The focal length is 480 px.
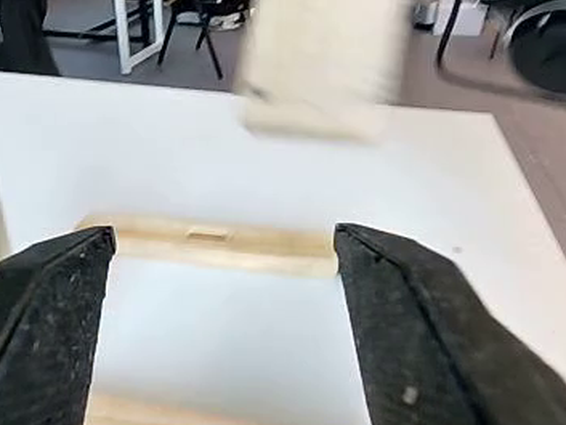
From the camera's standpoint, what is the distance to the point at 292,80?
0.364ft

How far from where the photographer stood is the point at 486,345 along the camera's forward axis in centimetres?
6.4

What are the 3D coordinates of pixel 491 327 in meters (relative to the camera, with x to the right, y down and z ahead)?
(0.026, 0.015, 0.066)

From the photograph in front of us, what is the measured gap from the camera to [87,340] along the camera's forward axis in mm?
82

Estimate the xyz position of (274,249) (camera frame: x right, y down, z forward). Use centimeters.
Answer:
(-0.7, 2.8, 37.2)

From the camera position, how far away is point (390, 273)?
3.03 inches

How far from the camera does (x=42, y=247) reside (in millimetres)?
79

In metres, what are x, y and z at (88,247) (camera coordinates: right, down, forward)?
(-0.036, 0.007, 0.085)

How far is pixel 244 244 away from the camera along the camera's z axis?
372 mm

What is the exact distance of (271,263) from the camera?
0.36 m

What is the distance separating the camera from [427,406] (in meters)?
0.07

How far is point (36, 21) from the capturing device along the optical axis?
96.0 centimetres
